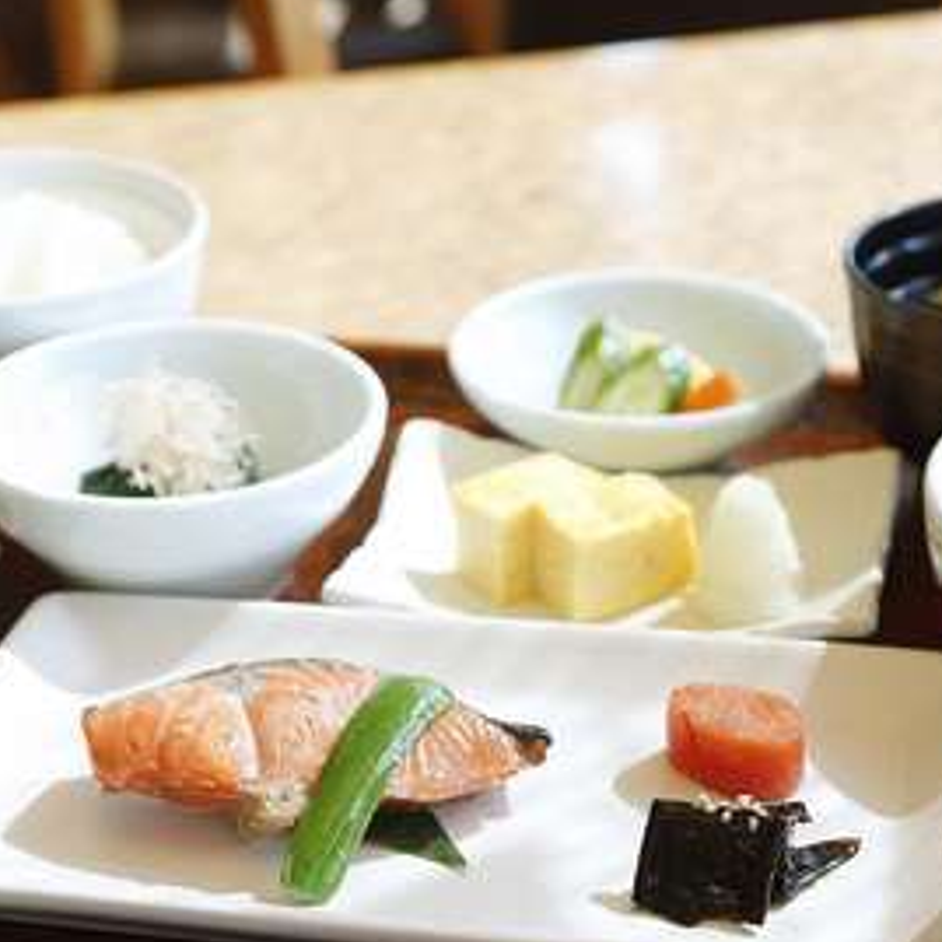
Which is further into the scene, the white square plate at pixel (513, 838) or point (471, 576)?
point (471, 576)

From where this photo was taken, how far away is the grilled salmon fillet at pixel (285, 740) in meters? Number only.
0.621

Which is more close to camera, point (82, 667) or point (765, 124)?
point (82, 667)

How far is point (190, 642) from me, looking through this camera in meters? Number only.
0.684

